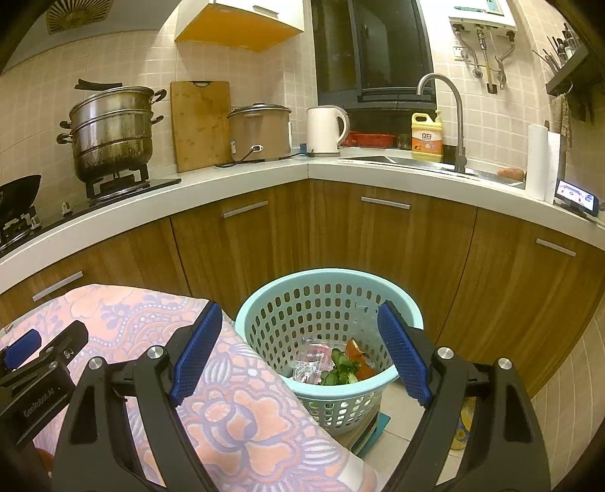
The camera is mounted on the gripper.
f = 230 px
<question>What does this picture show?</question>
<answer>It shows a home kitchen seen from behind a gripper, with wooden cabinets, a counter of cooking items and a plastic bin in front.</answer>
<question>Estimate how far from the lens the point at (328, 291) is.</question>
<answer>approximately 44.0 cm</answer>
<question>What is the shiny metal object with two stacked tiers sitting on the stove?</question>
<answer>It is a steamer pot.</answer>
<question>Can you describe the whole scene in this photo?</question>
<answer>The photo shows a tiled kitchen with a curved pale countertop above wooden cabinets, holding cookware, a kettle and a sink. In the foreground, dark gripper jaws with blue pads reach in beside a surface covered in patterned fabric. A perforated plastic bin with some scraps in it stands between them.</answer>
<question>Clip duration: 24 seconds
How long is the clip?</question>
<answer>The clip is 24 seconds long.</answer>
